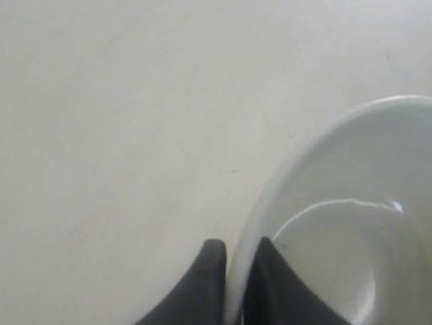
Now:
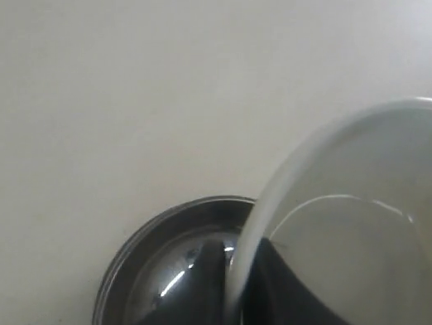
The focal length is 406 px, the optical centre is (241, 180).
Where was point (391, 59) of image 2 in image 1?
[273, 72]
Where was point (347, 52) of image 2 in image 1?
[207, 87]
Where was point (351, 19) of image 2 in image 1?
[201, 39]
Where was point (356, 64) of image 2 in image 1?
[225, 98]
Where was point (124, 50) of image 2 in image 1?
out of view
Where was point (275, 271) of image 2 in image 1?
on the gripper
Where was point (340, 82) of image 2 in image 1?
[208, 132]
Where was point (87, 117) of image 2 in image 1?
out of view
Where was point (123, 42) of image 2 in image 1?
out of view
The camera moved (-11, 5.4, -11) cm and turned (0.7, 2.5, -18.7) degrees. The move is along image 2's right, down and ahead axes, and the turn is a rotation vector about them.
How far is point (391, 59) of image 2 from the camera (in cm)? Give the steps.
Same point in image 1: (273, 72)
Lens distortion: small
Corrected for the turn = (273, 72) rotated by (-0.7, -2.5, 18.7) degrees = (287, 91)
Disparity in x = 287 - 391 = -104 px
Pixels from centre = 287 - 241 = 46 px
Depth = (focal length × move right - pixels from centre × move ahead) / disparity = (406 × (-11) - 46 × (-11)) / (-104) = (-4466 - (-506)) / (-104) = -3960 / (-104) = 38.1 cm
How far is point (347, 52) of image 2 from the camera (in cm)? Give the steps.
Same point in image 1: (207, 87)
Lens distortion: small
Corrected for the turn = (207, 87) rotated by (-0.7, -2.5, 18.7) degrees = (220, 83)
Disparity in x = 220 - 347 = -127 px
Pixels from centre = 220 - 241 = -21 px
Depth = (focal length × move right - pixels from centre × move ahead) / disparity = (406 × (-11) - (-21) × (-11)) / (-127) = (-4466 - 231) / (-127) = -4697 / (-127) = 37.0 cm
